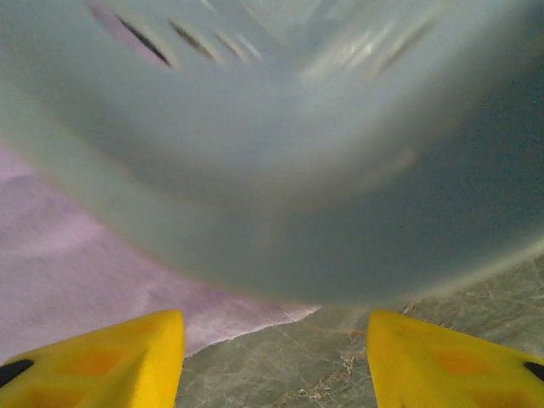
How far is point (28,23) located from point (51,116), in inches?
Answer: Approximately 1.1in
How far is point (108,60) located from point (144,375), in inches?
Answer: Approximately 3.5in
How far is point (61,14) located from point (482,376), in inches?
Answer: Approximately 5.4in
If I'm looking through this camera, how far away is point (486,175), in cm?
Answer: Approximately 9.8cm
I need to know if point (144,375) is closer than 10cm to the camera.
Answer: Yep
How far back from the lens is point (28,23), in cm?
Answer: Approximately 10.0cm
